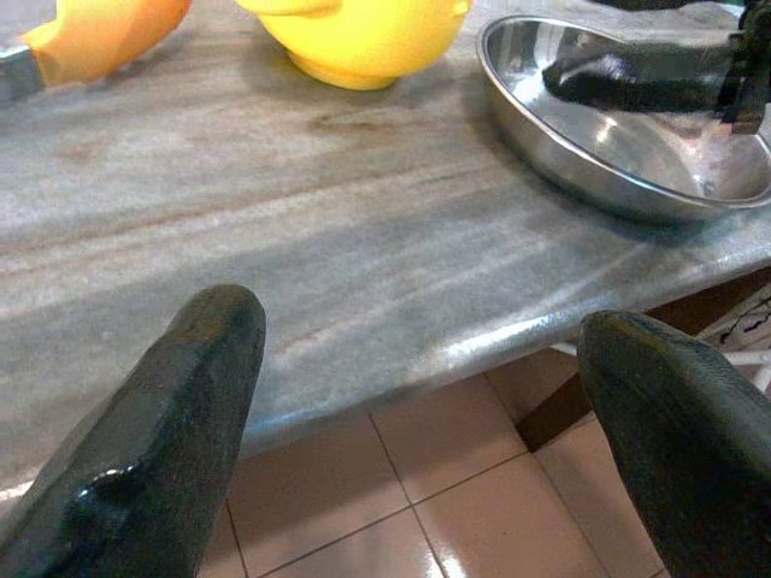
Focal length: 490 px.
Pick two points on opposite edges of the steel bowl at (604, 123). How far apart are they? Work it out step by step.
True size ≈ 13.4 cm
Opposite edges: (479, 37), (730, 210)
Apparent size = sqrt((730 - 479)^2 + (210 - 37)^2) = 305 px
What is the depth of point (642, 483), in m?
0.08
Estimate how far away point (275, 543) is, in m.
0.73
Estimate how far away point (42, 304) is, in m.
0.13
